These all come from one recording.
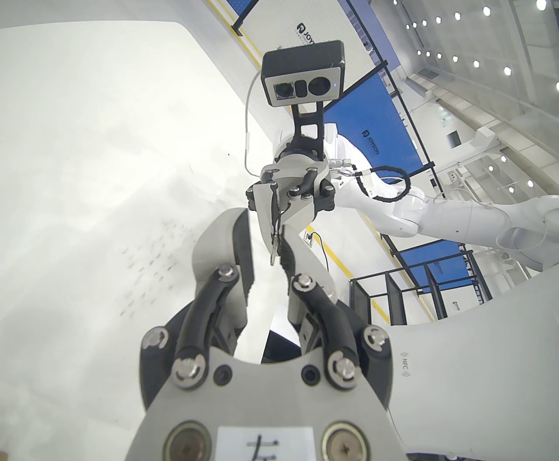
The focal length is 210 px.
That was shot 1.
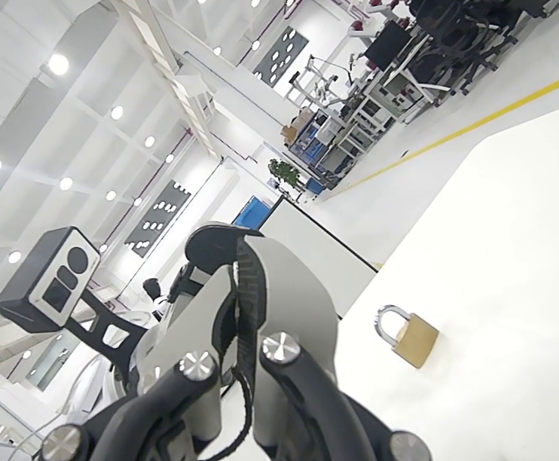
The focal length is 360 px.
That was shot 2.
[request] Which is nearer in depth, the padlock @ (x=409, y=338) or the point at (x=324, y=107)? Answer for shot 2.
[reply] The padlock @ (x=409, y=338).
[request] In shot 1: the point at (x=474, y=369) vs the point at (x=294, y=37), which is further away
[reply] The point at (x=294, y=37).
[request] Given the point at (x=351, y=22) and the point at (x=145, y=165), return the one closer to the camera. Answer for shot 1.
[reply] The point at (x=145, y=165).
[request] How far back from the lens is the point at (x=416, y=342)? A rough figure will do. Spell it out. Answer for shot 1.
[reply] Thirty-six centimetres.
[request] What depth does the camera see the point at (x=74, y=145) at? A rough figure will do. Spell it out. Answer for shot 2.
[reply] Four hundred fifty-three centimetres.
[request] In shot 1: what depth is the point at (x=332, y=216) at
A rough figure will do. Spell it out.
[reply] Two hundred seventy-two centimetres.
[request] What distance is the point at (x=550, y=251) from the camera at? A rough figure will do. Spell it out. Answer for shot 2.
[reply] Thirty-three centimetres.
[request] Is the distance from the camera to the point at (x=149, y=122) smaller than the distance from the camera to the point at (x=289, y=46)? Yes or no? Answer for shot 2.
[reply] Yes.
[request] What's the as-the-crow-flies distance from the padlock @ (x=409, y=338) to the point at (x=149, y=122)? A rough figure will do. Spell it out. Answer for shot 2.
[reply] Six hundred thirty-four centimetres.
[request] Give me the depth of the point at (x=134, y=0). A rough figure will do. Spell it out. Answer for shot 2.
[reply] Three hundred sixty centimetres.
